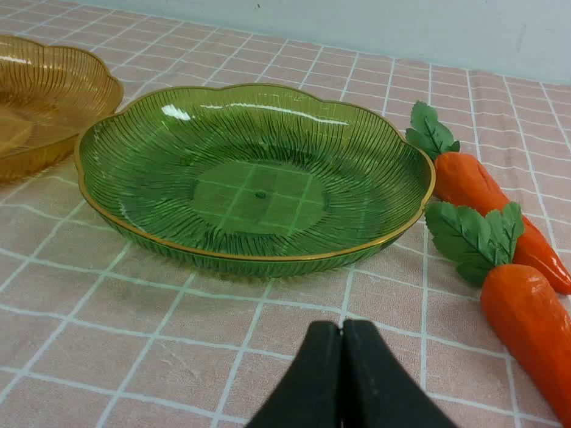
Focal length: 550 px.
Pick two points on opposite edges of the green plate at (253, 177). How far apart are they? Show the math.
True size ≈ 23.4 cm
Edges: (79, 187), (433, 173)
Size in the image = √((433 − 79)² + (187 − 173)²) = 354 px
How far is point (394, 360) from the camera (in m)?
0.10
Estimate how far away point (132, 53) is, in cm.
62.7
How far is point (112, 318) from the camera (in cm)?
30.1
